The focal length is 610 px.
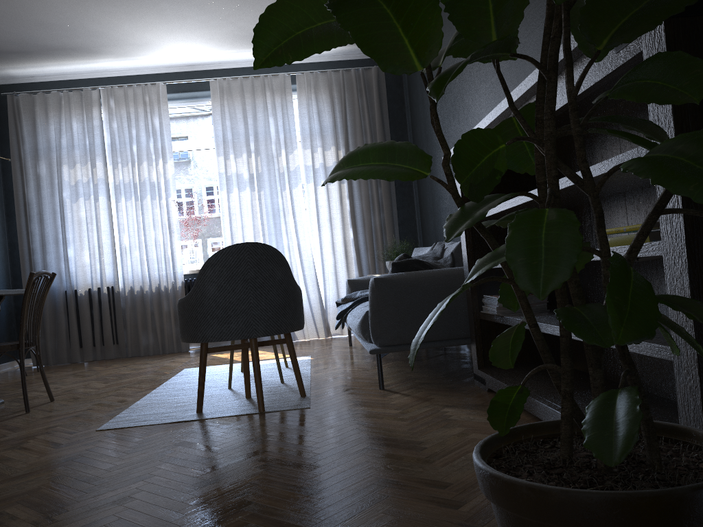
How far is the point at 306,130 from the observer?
636 cm

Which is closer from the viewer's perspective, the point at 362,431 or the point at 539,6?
the point at 362,431

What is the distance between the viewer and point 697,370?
4.12ft

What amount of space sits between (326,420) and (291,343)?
661 mm

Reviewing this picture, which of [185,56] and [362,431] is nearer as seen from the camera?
[362,431]

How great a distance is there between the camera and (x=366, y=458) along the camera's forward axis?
2002 mm

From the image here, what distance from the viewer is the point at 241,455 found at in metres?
2.18

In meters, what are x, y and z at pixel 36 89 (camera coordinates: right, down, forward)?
(-3.29, -1.92, 6.36)

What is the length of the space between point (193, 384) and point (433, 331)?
1.72m

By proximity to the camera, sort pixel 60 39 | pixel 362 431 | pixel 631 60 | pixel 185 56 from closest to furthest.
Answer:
pixel 631 60 → pixel 362 431 → pixel 60 39 → pixel 185 56

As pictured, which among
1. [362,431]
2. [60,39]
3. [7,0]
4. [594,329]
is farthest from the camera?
[60,39]

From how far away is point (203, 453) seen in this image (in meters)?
2.25

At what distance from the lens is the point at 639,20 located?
761 mm

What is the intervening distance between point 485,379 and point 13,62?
560 centimetres

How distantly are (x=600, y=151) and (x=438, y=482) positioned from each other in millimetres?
1427

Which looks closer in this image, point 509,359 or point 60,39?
point 509,359

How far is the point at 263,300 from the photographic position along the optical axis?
291 cm

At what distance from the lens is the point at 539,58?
9.69ft

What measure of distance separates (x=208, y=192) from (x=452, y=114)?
3.08 m

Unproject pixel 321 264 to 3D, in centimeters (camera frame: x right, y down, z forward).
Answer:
(-31, -9, 632)

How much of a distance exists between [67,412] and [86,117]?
12.5 feet

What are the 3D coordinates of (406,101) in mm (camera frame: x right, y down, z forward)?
(594, -1850, 6546)

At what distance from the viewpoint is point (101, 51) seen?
19.3 feet
